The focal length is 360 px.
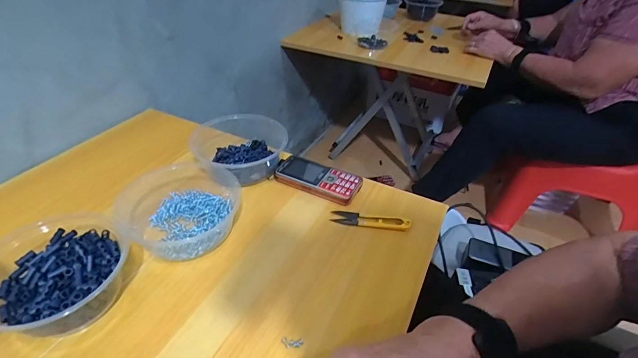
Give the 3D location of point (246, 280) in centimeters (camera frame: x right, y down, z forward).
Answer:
(-8.3, 11.7, 40.8)

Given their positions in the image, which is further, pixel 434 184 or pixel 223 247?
pixel 434 184

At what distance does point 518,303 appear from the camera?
28.8cm

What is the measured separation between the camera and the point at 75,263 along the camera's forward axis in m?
0.370

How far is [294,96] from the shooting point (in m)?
1.353

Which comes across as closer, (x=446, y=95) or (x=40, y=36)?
(x=40, y=36)

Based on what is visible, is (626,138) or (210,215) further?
(626,138)

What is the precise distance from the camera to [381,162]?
150.0 centimetres

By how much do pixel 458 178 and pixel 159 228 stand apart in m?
0.874

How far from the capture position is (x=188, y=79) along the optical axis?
0.812 metres

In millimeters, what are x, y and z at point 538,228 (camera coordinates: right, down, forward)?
(749, 170, 1216)

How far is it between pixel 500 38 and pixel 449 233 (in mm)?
612

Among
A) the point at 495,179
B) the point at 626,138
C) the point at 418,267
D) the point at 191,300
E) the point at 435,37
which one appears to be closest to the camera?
the point at 191,300

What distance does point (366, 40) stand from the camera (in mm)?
1102

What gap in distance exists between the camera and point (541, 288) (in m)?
0.293

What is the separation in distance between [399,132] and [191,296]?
3.817 ft

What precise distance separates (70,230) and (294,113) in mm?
1058

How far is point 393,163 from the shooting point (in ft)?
4.933

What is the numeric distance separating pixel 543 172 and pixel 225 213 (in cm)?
95.0

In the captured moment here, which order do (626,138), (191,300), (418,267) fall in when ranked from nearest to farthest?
(191,300) < (418,267) < (626,138)

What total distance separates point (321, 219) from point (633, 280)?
1.064 feet

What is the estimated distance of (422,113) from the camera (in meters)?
1.586

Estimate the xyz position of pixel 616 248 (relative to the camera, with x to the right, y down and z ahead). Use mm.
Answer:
(261, 61, 313)
